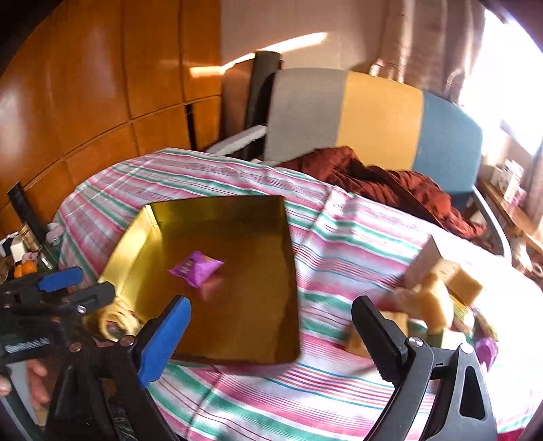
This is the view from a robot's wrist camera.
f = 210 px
### What's the distance from my viewpoint to the chair at (x=373, y=109)? Round it.
73 cm.

### Of the spot at (x=401, y=349) and the dark red cloth at (x=390, y=183), which one is farther from the camera?
The dark red cloth at (x=390, y=183).

### Between the spot at (x=279, y=87) and the spot at (x=120, y=285), which is at greater depth?
The spot at (x=279, y=87).

### What's nearer the camera in this picture, the spot at (x=138, y=164) or the spot at (x=392, y=215)?
The spot at (x=392, y=215).

